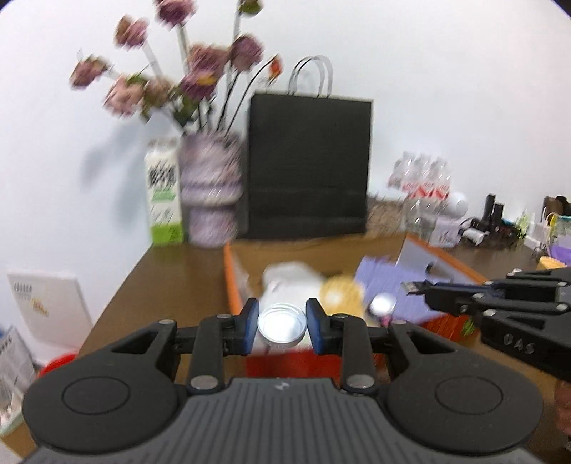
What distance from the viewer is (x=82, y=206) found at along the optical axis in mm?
599

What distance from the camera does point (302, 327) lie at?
13.2 cm

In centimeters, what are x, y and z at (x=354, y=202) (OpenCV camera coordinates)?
(15.6, -8.0, 56.9)

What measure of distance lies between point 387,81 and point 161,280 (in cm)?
71.2

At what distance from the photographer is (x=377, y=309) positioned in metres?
0.309

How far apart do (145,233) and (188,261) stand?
24.8cm

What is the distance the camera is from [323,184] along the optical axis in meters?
0.552

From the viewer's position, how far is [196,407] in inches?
1.90

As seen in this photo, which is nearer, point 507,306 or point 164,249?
point 507,306

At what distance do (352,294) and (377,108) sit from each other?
548 millimetres

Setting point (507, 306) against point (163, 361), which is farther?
point (507, 306)

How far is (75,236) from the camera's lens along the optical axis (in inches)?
24.60

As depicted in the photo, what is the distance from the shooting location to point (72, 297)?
0.683m

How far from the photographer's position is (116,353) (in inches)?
2.47

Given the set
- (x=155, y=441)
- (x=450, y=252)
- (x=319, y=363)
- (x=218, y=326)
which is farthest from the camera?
(x=450, y=252)

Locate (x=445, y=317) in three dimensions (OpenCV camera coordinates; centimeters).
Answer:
(17.2, 8.4, 23.8)

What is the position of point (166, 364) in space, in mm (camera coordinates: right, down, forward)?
(-38, 41, 73)

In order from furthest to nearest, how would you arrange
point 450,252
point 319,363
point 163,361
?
point 450,252 > point 319,363 > point 163,361

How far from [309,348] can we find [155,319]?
234 mm

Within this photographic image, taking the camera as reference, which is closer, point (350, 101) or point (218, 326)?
point (218, 326)

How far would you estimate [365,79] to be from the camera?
1.896 feet

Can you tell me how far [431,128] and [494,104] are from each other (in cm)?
34.1

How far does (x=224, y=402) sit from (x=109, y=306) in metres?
0.389
